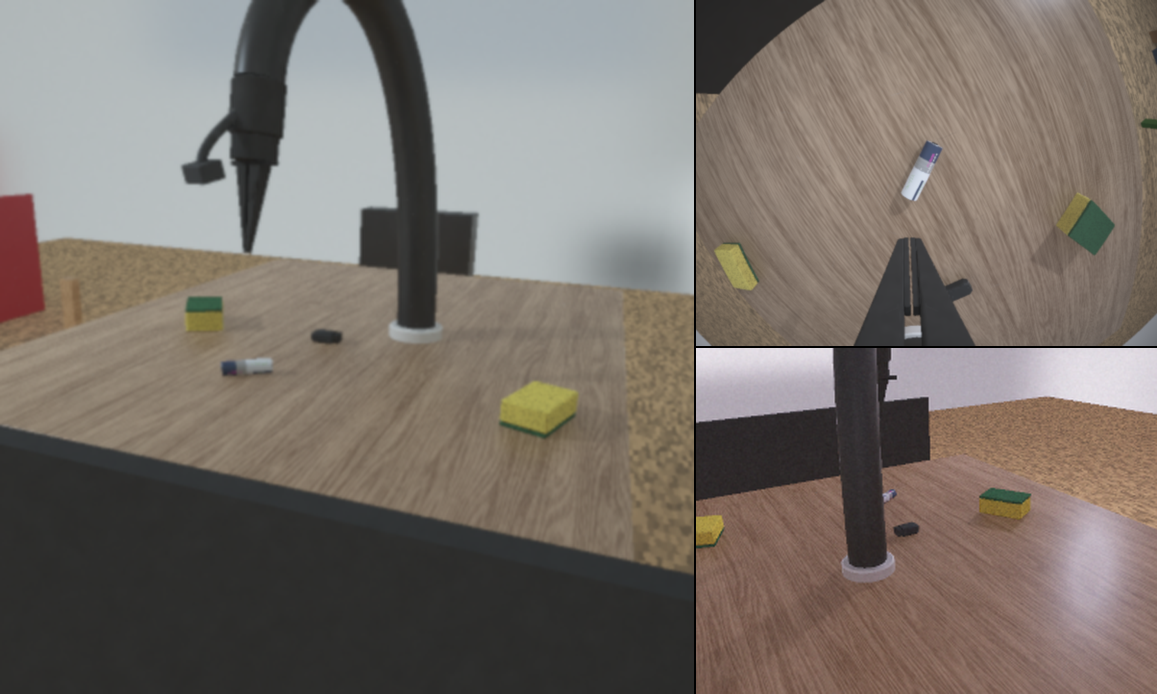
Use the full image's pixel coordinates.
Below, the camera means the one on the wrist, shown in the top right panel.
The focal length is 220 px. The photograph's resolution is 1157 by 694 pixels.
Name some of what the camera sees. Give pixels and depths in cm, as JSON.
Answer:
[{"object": "plug", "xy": [959, 289], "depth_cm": 29.4}, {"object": "sponge", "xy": [1086, 223], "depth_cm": 25.8}, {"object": "battery", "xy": [921, 170], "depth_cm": 24.7}]

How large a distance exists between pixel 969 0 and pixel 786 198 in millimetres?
370

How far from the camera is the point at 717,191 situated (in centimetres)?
25.9

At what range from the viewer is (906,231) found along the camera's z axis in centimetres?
28.7

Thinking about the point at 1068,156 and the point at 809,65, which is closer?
the point at 809,65

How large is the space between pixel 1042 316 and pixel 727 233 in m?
0.66

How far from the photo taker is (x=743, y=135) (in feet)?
0.80

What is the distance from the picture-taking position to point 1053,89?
0.826ft

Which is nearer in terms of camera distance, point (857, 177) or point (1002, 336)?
point (857, 177)

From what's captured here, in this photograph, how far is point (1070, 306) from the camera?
357mm

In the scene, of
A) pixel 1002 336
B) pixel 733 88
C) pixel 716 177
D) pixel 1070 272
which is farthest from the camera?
pixel 1002 336

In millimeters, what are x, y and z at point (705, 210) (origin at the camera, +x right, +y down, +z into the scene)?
(-428, 73, 266)

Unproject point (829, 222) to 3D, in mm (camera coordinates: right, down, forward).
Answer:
(-133, 69, 279)

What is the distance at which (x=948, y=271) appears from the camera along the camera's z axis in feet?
1.00

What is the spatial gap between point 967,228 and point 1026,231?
95 mm

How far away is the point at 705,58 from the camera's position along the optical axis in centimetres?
30.3

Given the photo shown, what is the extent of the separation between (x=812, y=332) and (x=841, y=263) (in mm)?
245

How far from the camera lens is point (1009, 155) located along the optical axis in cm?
27.0
